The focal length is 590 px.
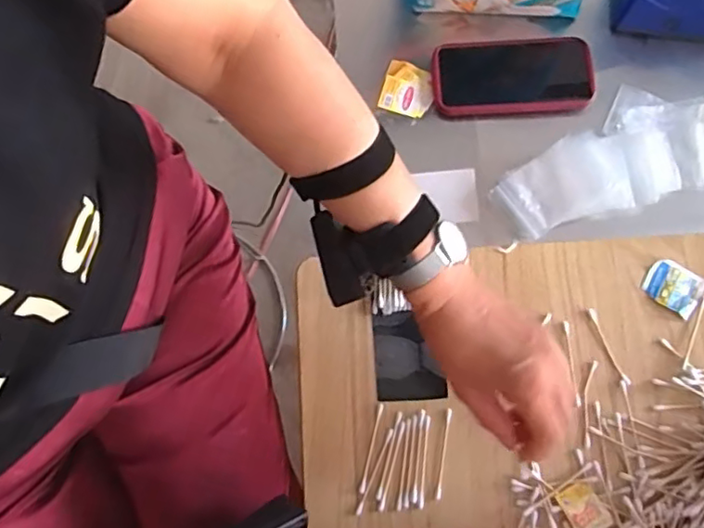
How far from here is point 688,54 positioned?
660 mm

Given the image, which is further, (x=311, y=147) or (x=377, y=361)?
(x=377, y=361)

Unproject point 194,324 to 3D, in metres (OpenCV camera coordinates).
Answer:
(-0.125, 0.048, 0.478)

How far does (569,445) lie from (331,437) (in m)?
0.201

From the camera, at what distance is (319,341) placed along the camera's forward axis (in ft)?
1.750

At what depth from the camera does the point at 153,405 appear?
0.468 metres

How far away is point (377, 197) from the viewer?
15.30 inches

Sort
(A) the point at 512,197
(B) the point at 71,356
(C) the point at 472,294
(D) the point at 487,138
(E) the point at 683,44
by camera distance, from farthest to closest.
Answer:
(D) the point at 487,138 > (E) the point at 683,44 > (A) the point at 512,197 > (C) the point at 472,294 > (B) the point at 71,356

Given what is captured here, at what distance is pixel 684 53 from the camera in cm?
66.1

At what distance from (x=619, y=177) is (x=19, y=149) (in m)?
0.539

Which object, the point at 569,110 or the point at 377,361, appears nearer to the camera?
the point at 377,361

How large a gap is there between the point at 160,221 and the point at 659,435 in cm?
44.4

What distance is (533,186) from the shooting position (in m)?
0.598

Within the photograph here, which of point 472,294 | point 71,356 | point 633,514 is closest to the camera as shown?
point 71,356

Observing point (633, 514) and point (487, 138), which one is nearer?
point (633, 514)

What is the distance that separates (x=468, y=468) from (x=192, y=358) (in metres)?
0.245

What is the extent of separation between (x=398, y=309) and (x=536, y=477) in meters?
0.179

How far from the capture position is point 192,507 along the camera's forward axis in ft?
1.524

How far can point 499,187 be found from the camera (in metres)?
0.602

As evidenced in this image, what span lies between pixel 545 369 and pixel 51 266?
0.973ft

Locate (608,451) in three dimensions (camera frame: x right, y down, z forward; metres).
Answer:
(0.216, 0.158, 0.495)

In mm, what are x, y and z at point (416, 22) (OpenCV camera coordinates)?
(77, -287, 696)

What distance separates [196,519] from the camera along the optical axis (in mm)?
464
